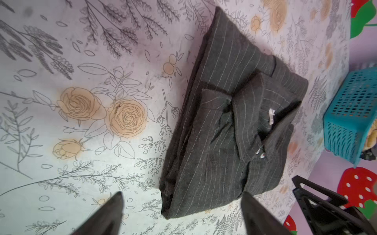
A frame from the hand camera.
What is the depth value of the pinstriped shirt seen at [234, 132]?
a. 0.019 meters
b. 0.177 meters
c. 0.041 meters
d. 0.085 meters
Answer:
b. 0.177 meters
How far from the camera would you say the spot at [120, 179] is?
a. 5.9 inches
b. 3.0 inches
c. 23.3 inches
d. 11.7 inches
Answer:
a. 5.9 inches
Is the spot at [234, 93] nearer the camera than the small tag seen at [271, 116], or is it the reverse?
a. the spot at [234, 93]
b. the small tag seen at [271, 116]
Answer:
a. the spot at [234, 93]
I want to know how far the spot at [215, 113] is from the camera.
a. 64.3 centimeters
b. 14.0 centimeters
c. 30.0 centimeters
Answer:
b. 14.0 centimeters
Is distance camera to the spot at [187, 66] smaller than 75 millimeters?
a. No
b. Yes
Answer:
a. No
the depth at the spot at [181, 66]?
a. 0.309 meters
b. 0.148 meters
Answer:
b. 0.148 meters
